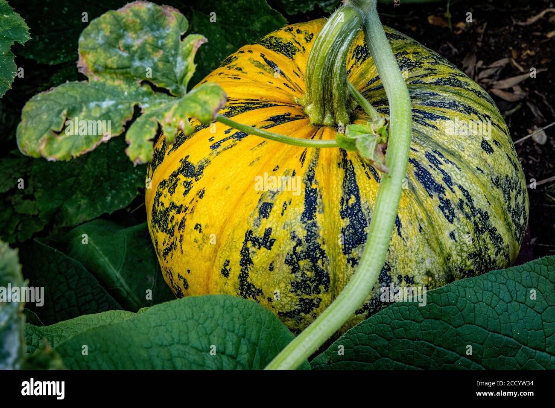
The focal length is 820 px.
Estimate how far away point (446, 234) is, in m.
0.56
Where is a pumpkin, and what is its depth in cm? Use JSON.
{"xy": [332, 191], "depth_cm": 55.3}
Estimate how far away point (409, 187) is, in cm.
55.5
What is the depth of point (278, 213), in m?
0.55
